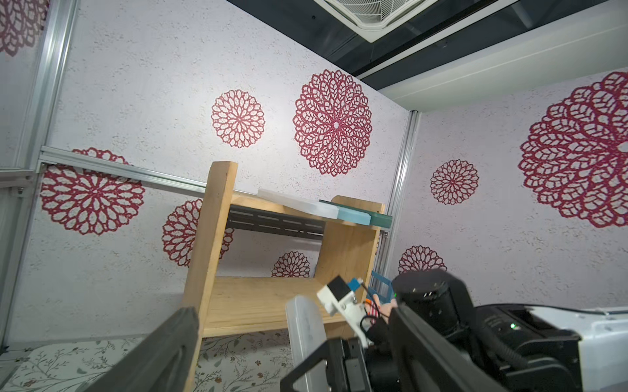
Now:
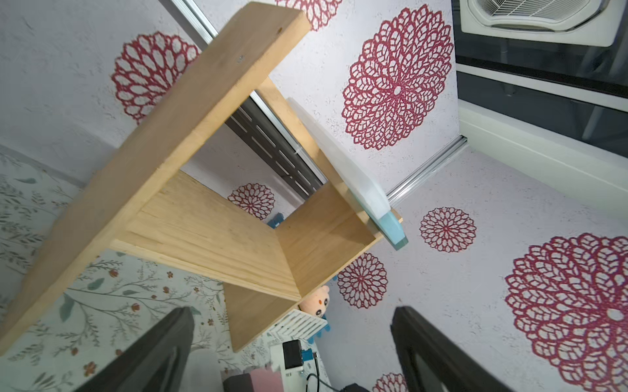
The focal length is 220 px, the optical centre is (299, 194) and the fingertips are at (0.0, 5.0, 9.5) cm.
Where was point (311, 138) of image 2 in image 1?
[274, 203]
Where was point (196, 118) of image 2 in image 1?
[212, 235]
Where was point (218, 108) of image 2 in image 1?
[219, 224]
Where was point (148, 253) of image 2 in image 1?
[227, 329]
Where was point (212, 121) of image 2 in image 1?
[219, 232]
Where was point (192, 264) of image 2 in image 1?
[258, 324]
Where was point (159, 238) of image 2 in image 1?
[229, 318]
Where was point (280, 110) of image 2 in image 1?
[248, 204]
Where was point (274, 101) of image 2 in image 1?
[243, 202]
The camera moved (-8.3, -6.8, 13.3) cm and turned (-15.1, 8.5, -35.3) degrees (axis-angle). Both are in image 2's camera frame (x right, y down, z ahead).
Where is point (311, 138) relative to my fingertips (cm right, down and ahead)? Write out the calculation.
Same point in image 1: (274, 203)
Lens distortion: small
With the camera's turn undone = (274, 203) rotated by (15.1, -8.5, 35.3) degrees = (258, 120)
Disparity in x = 258 - 311 = -53 px
Pixels from centre = 258 - 299 = -41 px
Depth = (focal length * move right - pixels from centre * move ahead) / disparity = (220 * (-8.3) - (-41) * 13.3) / (-53) = (-1826 - (-545.3)) / (-53) = -1280.7 / (-53) = 24.2 cm
Right of the camera ≈ 1.4 cm
Down from the camera ≈ -5.8 cm
From the fingertips = (right, down, depth) - fingertips = (1.4, -5.8, 24.2) - (0.0, 5.0, 9.5) = (1.4, -10.8, 14.7) cm
Between the fingers? no
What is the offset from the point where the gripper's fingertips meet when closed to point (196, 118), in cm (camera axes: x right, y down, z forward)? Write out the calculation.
Same point in image 1: (212, 235)
Lens distortion: small, but non-square pixels can throw off triangulation
Depth by eye ≈ 19.7 cm
Right of the camera ≈ -9.1 cm
Down from the camera ≈ -6.4 cm
From the fingertips = (right, down, depth) - fingertips = (-9.1, -6.4, 19.7) - (0.0, 5.0, 9.5) = (-9.1, -11.4, 10.2) cm
Between the fingers? no
